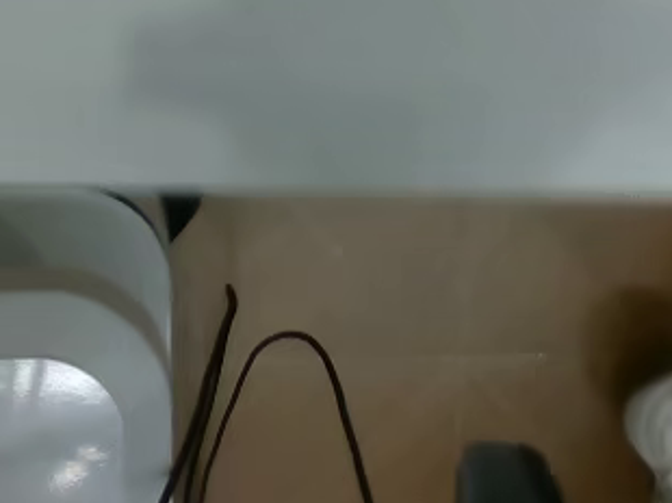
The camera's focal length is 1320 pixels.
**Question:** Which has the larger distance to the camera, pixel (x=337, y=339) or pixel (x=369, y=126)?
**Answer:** Pixel (x=337, y=339).

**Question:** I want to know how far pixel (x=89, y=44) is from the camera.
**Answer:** About 355 mm.

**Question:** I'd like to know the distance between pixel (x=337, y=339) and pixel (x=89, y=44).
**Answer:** About 659 mm.

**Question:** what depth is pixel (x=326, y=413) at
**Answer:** About 1022 mm.

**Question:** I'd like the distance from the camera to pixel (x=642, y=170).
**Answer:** About 390 mm.

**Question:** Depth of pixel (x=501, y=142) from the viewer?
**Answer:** About 381 mm.

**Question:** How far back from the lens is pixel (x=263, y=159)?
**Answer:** About 373 mm.

